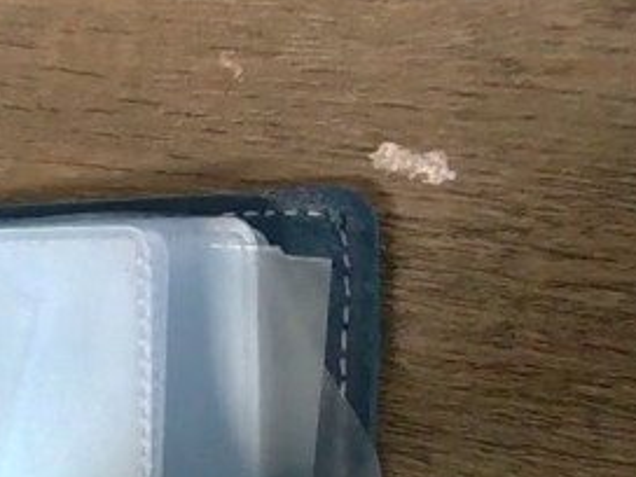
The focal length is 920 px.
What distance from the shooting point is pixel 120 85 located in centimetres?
11.9

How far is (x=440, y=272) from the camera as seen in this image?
0.105 metres

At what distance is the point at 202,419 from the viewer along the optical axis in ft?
0.325

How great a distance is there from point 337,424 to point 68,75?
0.059m

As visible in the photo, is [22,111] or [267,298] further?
[22,111]

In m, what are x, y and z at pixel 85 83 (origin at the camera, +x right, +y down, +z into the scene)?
(-0.031, -0.021, 0.121)

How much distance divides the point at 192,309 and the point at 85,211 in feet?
0.087

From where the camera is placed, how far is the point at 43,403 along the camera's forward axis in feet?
0.345

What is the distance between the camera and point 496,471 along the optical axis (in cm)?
10.1

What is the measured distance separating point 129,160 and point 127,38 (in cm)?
1.6

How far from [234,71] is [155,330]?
34 mm

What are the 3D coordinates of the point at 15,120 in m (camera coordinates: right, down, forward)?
(-0.042, -0.017, 0.124)

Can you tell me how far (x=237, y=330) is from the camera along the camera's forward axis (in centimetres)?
10.0

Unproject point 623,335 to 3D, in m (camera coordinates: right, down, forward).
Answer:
(0.031, 0.010, 0.098)

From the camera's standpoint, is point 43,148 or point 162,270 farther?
point 43,148

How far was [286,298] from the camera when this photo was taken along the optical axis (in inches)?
4.00

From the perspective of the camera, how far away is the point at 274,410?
0.100 meters

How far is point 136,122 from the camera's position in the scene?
0.118 metres

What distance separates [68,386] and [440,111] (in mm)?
52
